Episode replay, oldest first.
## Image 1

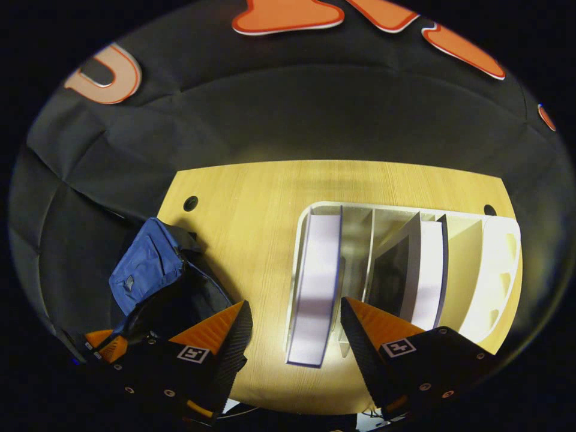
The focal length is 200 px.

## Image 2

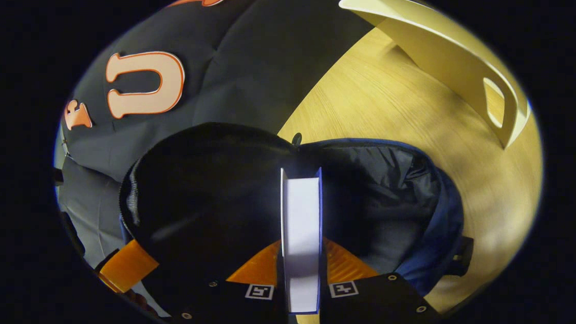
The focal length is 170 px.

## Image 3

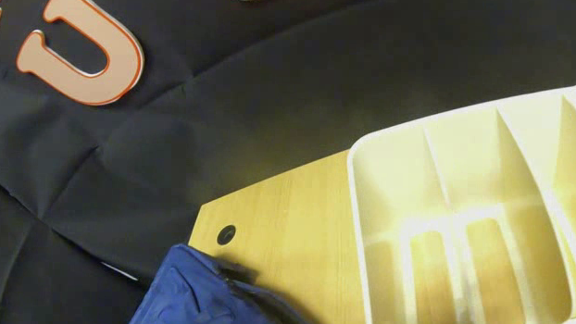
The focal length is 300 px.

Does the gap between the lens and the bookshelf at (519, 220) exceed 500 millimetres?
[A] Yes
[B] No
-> B
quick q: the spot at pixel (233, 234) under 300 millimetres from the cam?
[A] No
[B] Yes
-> A
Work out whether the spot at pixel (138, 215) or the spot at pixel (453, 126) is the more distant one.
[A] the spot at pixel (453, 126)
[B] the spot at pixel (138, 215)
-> B
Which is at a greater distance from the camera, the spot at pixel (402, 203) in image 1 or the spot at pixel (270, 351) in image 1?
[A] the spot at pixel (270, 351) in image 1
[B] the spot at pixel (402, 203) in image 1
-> B
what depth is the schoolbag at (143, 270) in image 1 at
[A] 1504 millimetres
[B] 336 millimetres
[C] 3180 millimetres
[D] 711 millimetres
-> B
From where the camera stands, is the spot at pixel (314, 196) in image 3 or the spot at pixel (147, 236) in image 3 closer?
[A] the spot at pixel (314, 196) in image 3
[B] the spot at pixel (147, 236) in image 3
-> A
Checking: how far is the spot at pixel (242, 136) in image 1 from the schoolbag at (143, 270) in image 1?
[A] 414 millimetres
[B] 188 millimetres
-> A
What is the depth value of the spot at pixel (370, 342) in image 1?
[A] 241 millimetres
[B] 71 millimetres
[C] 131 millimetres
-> B
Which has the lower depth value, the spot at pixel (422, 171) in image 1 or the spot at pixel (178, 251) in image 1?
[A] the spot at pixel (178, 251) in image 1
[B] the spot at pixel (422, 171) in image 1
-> A
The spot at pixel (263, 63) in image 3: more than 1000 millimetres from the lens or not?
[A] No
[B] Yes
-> A
